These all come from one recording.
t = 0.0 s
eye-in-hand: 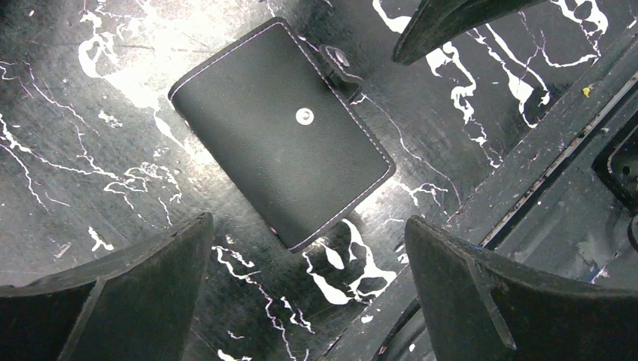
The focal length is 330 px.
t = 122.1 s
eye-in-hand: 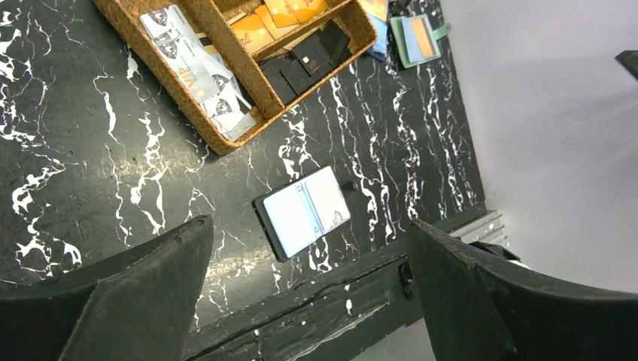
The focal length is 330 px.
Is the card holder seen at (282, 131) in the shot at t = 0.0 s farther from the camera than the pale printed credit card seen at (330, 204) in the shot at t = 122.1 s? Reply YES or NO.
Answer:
NO
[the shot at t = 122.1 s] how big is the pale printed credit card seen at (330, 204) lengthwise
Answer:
Approx. 3.7 inches
